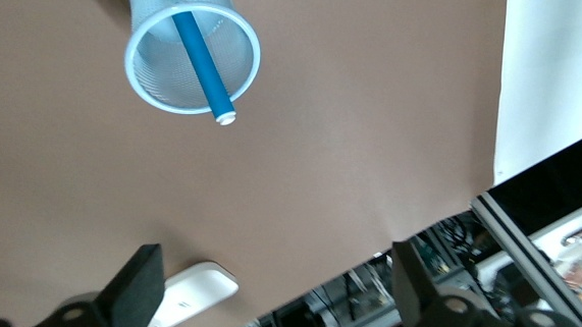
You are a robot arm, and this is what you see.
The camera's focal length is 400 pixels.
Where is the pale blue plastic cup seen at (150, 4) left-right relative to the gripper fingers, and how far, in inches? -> left by 3.5 in
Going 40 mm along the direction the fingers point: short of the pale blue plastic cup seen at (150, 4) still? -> yes
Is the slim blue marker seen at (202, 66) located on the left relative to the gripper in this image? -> yes
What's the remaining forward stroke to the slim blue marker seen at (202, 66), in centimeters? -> 12.7 cm
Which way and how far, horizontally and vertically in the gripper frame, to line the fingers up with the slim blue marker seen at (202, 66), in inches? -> left by 2.4 in; up by 2.9 in
